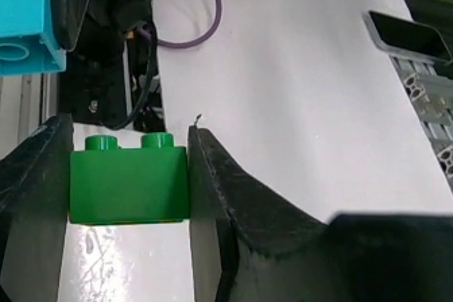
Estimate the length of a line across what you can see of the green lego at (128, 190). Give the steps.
Physical size ≈ 1.9 cm
Opposite edges: (127, 148), (130, 222)
Size in the image = √((130 − 127)² + (222 − 148)²) = 74 px
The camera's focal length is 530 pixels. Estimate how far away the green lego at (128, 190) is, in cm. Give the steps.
Distance = focal length × physical size / size in the image = 530 × 1.9 / 74 = 13.6 cm
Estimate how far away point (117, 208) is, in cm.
13.8
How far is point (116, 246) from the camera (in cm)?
44.9
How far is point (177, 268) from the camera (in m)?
0.458
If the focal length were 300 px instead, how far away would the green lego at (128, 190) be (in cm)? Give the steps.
Distance = focal length × physical size / size in the image = 300 × 1.9 / 74 = 7.7 cm
